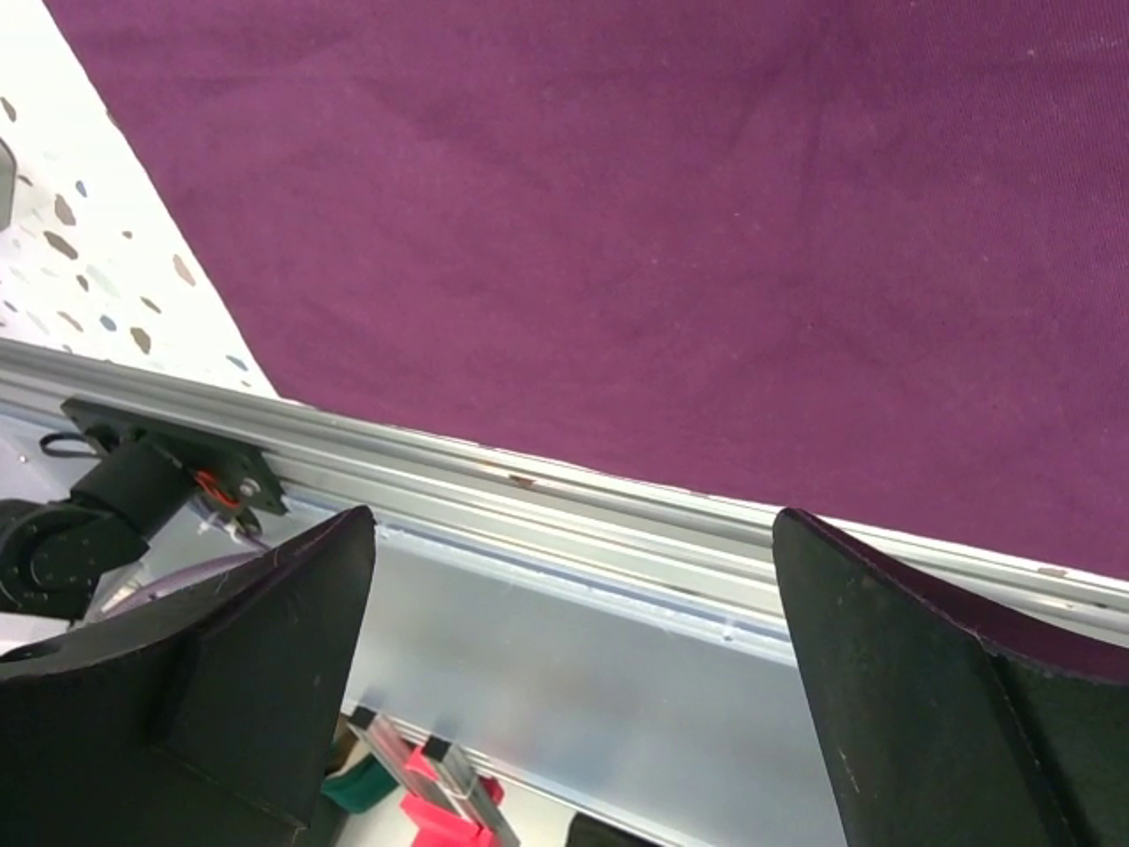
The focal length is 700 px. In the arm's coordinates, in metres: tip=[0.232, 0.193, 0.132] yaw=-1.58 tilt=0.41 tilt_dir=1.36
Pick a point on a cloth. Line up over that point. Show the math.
Cloth: pixel (759, 251)
Going straight down, the gripper lands at: (717, 247)
Gap right in the image ≈ 0.013 m
Gap up in the image ≈ 0.001 m
Image right, in the arm's axes = (cos(yaw), sin(yaw)) = (cos(-1.58), sin(-1.58)) = (-0.009, -1.000)
Image up, in the arm's axes = (-sin(yaw), cos(yaw)) = (1.000, -0.009)
Move = gap right × image right + gap up × image up = 0.013 × (-0.009, -1.000) + 0.001 × (1.000, -0.009) = (0.001, -0.013) m
New position = tip + move = (0.232, 0.193) + (0.001, -0.013) = (0.233, 0.180) m
Length of the move = √(0.001² + (-0.013)²) = 0.013 m
Lined up already (within 0.02 m)? 0.013 < 0.02, so yes
